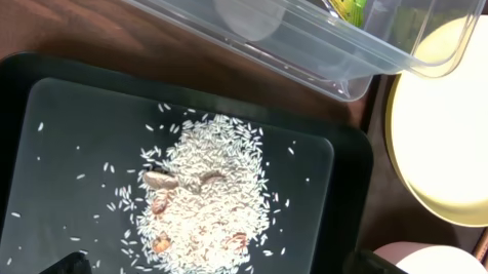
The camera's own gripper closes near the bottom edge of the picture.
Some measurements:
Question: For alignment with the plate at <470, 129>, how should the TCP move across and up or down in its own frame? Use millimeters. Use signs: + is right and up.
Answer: +240, -47

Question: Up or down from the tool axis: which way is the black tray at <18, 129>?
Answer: down

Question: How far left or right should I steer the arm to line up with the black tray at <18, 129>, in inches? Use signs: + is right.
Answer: -5.6

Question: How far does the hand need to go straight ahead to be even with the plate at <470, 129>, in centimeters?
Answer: 21.8

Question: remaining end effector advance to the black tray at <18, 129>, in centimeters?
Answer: 15.2

